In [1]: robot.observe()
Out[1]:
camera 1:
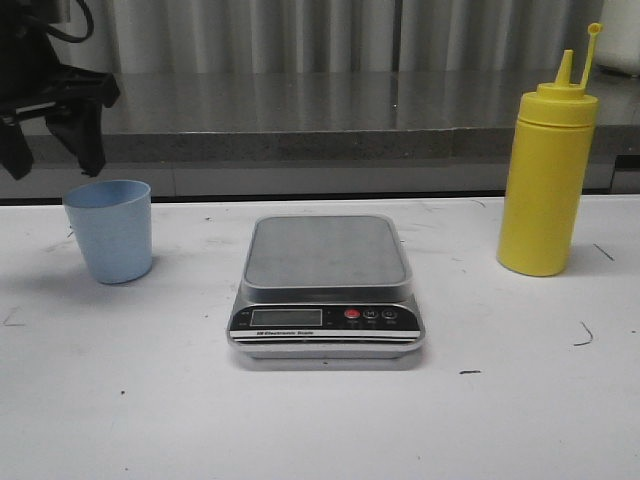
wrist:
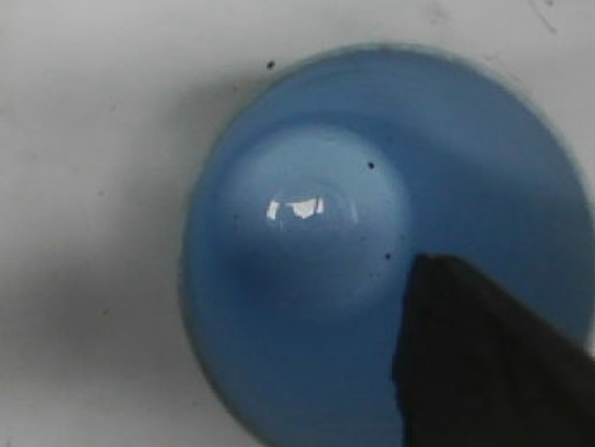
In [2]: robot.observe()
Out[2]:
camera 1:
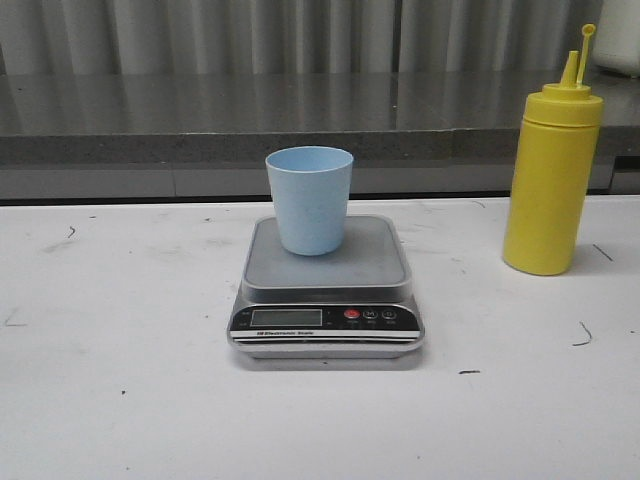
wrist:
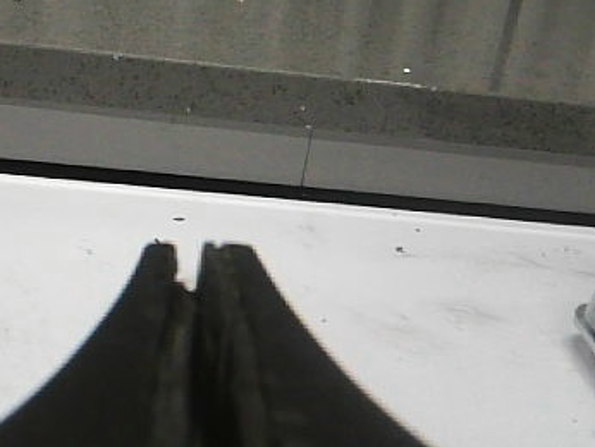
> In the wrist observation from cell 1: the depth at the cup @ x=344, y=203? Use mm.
233mm
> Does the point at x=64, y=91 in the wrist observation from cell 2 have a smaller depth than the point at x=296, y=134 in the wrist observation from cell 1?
no
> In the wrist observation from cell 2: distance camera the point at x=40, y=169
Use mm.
589mm
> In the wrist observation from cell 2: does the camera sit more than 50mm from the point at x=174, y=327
yes
